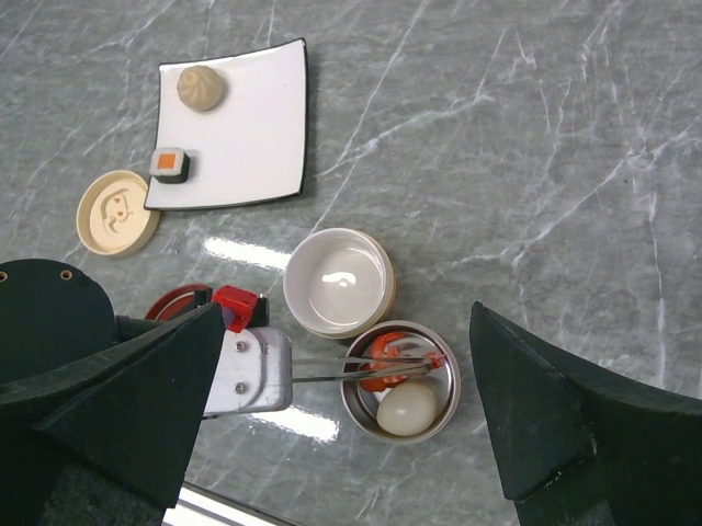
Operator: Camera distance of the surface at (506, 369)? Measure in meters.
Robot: The distance from the camera to the surface at (506, 369) is 0.111 m.
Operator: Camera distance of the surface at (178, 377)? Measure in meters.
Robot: The distance from the camera to the surface at (178, 377) is 0.114 m.
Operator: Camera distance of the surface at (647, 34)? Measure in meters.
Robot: The distance from the camera to the surface at (647, 34) is 0.475 m.
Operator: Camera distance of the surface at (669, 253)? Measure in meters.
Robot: The distance from the camera to the surface at (669, 253) is 0.426 m.
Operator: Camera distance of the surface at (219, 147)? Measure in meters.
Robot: The distance from the camera to the surface at (219, 147) is 0.559 m.
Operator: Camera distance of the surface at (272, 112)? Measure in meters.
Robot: The distance from the camera to the surface at (272, 112) is 0.549 m.
